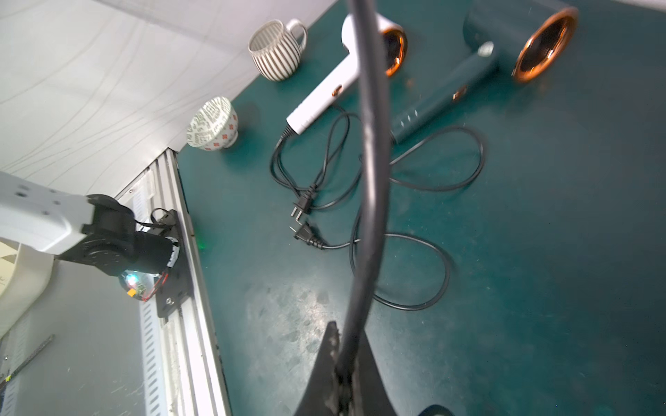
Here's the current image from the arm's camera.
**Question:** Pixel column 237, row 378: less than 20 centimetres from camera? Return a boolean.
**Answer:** false

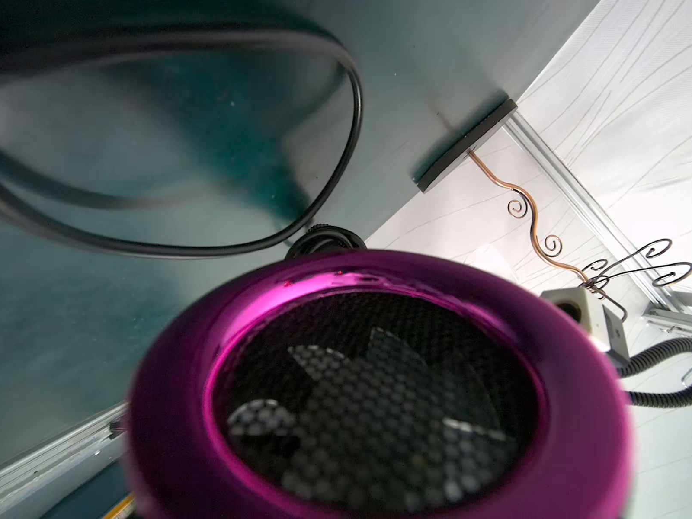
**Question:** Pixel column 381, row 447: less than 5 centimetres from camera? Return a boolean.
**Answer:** false

